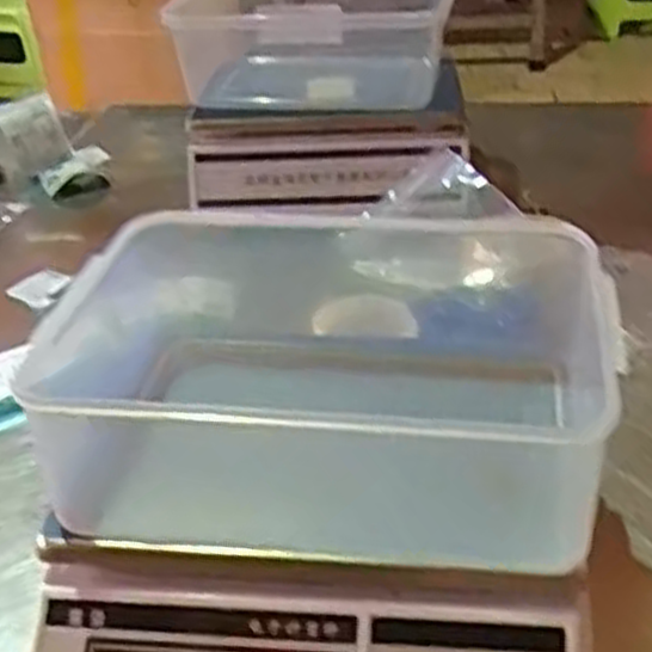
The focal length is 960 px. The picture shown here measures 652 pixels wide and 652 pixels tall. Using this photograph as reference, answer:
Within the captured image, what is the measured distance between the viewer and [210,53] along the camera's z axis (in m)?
1.04

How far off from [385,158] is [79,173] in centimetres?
36.2

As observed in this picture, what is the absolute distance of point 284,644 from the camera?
449 mm

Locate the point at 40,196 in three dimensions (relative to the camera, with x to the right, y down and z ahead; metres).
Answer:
(-0.312, -0.142, 1.053)

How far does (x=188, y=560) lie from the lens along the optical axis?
0.46 metres

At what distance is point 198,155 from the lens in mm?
936

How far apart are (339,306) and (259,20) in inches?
15.53

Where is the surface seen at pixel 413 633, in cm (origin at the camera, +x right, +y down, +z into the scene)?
(4.1, 14.2, 44.4)

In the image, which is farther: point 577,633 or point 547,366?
point 547,366

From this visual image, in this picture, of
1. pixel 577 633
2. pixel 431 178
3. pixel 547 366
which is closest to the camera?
pixel 577 633

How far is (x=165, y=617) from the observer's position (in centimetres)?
46.1

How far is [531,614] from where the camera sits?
439mm

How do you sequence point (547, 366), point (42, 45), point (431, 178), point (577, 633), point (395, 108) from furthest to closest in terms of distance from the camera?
1. point (42, 45)
2. point (395, 108)
3. point (431, 178)
4. point (547, 366)
5. point (577, 633)

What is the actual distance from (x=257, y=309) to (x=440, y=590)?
1.463 feet

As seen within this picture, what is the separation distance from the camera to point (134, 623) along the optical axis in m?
0.46

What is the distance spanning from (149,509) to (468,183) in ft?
1.68

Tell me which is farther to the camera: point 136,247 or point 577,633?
point 136,247

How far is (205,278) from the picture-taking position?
84.8 cm

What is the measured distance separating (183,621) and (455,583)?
0.13 metres

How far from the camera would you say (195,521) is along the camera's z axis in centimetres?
47.0

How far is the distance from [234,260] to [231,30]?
305 mm

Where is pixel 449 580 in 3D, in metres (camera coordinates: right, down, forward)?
(0.058, 0.118, 0.447)

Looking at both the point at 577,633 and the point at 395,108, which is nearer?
the point at 577,633
